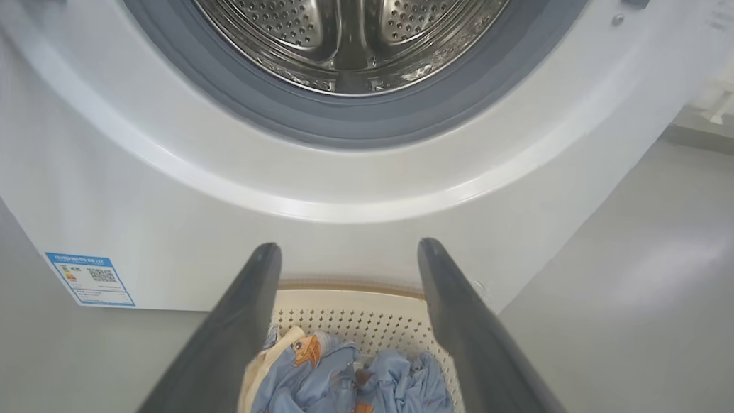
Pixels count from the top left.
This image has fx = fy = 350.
[request] From the camera's point of view, which is nearer: pixel (581,1) or pixel (208,155)?
a) pixel (208,155)
b) pixel (581,1)
[reply] b
[request] What's the additional depth of pixel (621,334) compared with pixel (271,184)?
a) 51.8cm
b) 15.2cm
c) 28.1cm
[reply] c
[request] Determine whether pixel (578,148) is positioned at a distance of less than 80cm from the camera.
a) Yes
b) No
[reply] a
[request] From the camera, how far is pixel (488,179)?
a) 18.3cm
b) 35.2cm
[reply] b
[request] From this vantage point, how far off is pixel (495,204)?
a) 233.9cm
b) 126.1cm
c) 68.0cm
d) 36.7cm
[reply] d
[request] What distance is there between pixel (621,334) and pixel (271,184)?
a) 27.8cm
b) 17.9cm
c) 43.2cm
d) 67.2cm
[reply] d
[request] what is distance between pixel (495,204) and pixel (488,179)
a) 3.1cm
b) 6.1cm
[reply] a
